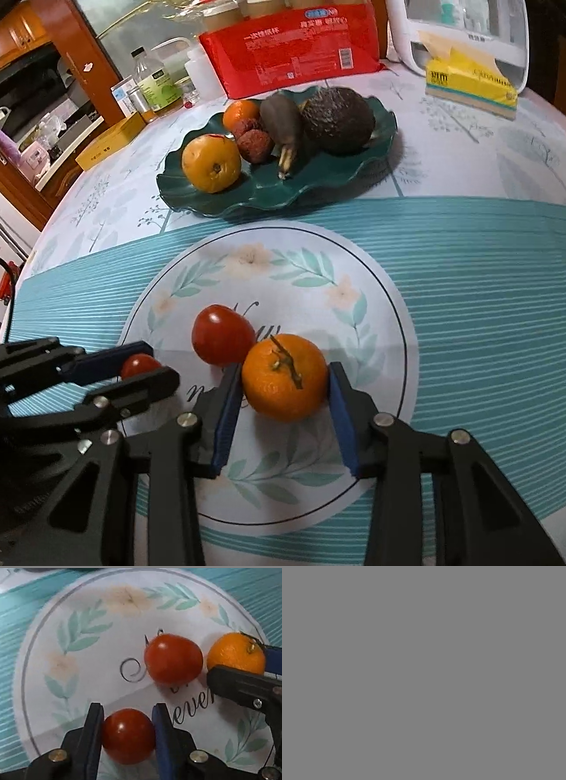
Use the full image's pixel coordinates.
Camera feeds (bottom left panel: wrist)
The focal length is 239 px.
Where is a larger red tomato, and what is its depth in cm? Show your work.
Pixel: (173, 658)
Endpoints: (143, 657), (203, 665)
Size in the image = √((203 - 143)² + (665 - 657)²) = 61 px
Actual size ≈ 3.7 cm
Distance from the camera = focal length × actual size / size in the image = 239 × 3.7 / 61 = 14.5 cm
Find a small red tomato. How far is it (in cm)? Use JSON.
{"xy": [128, 736], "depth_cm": 10.6}
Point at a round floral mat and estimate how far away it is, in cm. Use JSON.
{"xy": [87, 627], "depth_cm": 16.3}
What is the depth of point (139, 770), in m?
0.128
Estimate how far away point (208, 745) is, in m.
0.140
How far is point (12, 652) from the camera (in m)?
0.147
